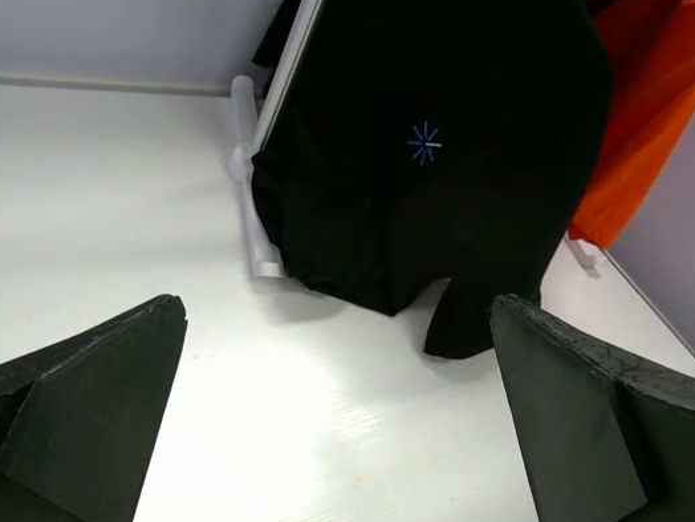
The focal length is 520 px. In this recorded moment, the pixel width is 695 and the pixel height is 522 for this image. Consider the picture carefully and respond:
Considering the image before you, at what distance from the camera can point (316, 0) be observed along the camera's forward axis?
1.663ft

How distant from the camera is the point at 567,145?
0.419 meters

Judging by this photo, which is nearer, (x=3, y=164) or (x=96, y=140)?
(x=3, y=164)

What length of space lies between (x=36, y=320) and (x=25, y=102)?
0.306m

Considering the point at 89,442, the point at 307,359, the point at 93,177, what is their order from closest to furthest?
the point at 89,442 → the point at 307,359 → the point at 93,177

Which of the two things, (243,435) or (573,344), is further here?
(243,435)

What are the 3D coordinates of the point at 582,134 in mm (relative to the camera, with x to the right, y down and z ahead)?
(190, -102, 411)

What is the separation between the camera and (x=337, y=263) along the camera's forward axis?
1.802 ft

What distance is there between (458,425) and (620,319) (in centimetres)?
37.4

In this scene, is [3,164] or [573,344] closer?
[573,344]

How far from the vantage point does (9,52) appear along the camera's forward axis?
62.5 cm

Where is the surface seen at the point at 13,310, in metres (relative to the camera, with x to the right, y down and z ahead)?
(-0.284, 0.042, 0.443)

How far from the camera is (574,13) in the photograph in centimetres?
38.7

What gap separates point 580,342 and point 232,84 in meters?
0.741

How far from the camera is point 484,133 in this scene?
451 mm

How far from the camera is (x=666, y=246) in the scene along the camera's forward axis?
2.700ft

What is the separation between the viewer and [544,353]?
4.34 inches

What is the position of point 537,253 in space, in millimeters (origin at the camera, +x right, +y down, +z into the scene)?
(173, -7, 468)

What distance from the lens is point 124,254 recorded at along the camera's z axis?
1.702 feet

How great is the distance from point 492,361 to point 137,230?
422 millimetres

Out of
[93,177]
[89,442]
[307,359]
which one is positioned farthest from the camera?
[93,177]

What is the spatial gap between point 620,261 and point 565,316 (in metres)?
0.262

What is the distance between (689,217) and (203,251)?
0.725m
